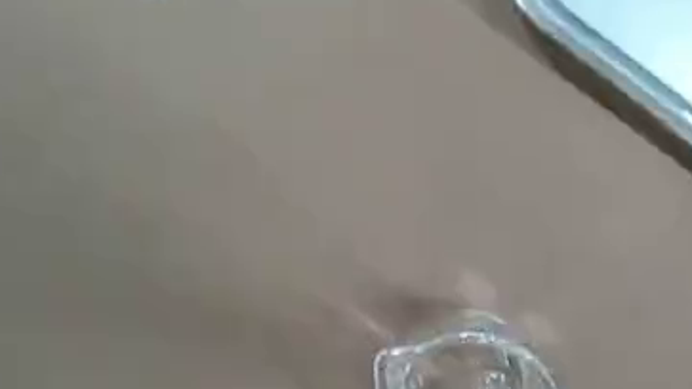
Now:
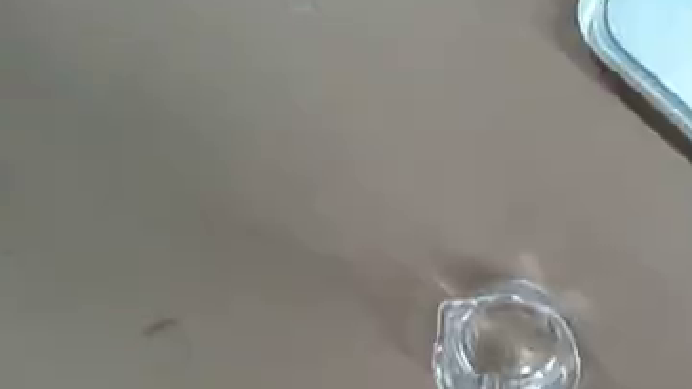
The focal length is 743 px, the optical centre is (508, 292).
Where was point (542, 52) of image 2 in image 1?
[465, 28]
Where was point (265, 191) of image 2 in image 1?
[132, 232]
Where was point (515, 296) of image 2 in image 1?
[467, 334]
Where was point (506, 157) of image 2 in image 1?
[434, 160]
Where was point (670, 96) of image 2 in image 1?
[631, 66]
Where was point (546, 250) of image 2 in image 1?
[495, 269]
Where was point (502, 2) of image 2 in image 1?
out of view
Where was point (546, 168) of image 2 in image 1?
[485, 169]
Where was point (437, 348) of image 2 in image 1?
out of view
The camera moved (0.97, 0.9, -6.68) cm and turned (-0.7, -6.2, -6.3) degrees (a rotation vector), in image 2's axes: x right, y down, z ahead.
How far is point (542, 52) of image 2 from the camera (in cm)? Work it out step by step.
In image 1: (465, 28)
Lens distortion: small
Corrected for the turn = (465, 28) rotated by (0.7, 6.2, 6.3) degrees = (575, 19)
Parallax in x = 575 - 542 = 33 px
Pixels from centre = 575 - 508 = 67 px
Depth = (focal length × move right - pixels from centre × move ahead) / parallax = (743 × 0.97 - 67 × (-6.68)) / 33 = (720.71 - (-447.56)) / 33 = 1168.27 / 33 = 35.4 cm
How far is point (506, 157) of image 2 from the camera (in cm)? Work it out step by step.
In image 1: (434, 160)
Lens distortion: small
Corrected for the turn = (434, 160) rotated by (0.7, 6.2, 6.3) degrees = (530, 148)
Parallax in x = 530 - 506 = 24 px
Pixels from centre = 530 - 508 = 22 px
Depth = (focal length × move right - pixels from centre × move ahead) / parallax = (743 × 0.97 - 22 × (-6.68)) / 24 = (720.71 - (-146.96)) / 24 = 867.67 / 24 = 36.2 cm
